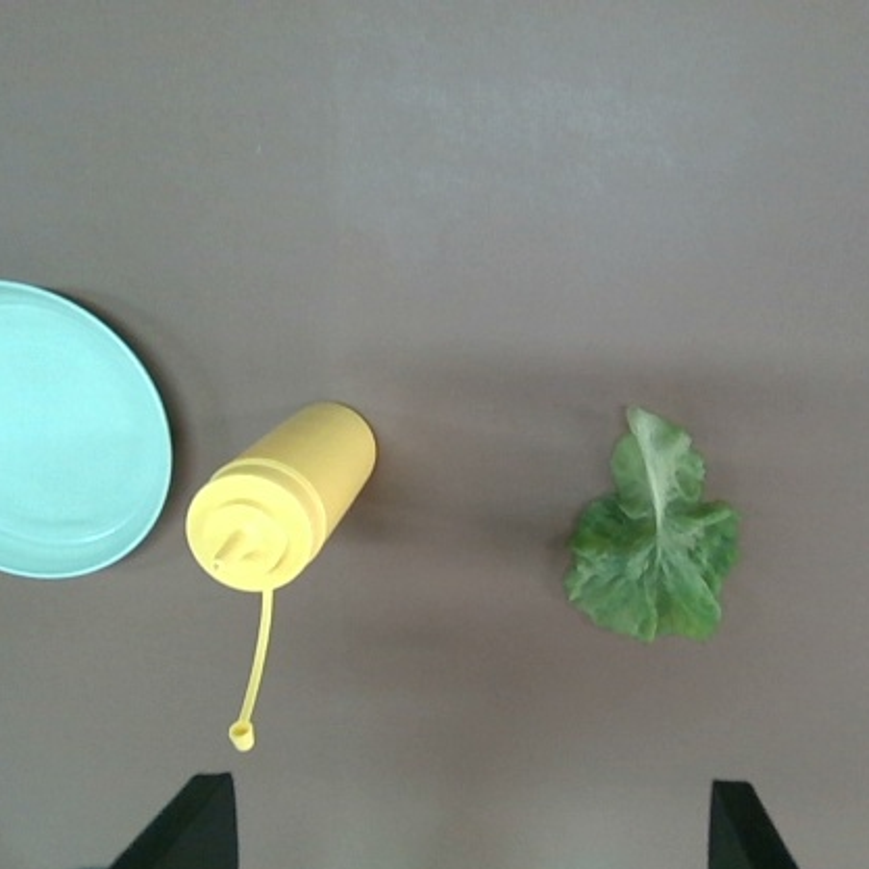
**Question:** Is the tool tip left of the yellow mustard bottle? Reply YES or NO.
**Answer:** NO.

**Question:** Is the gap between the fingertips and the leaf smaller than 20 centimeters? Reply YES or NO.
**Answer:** NO.

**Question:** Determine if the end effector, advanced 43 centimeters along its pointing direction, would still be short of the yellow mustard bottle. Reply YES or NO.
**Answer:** NO.

